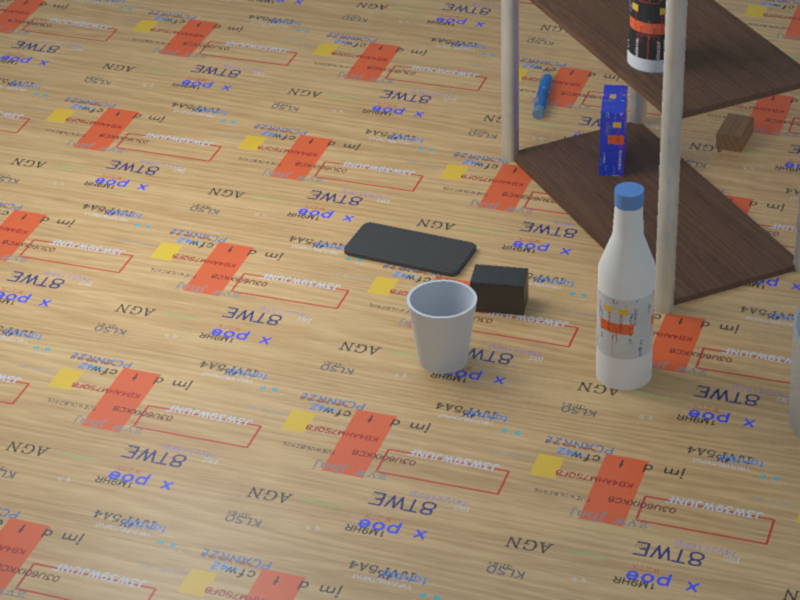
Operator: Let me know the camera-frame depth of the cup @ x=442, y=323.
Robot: About 2.37 meters.
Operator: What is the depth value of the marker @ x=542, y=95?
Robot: About 2.91 meters.
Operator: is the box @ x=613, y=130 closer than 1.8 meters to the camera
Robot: No.
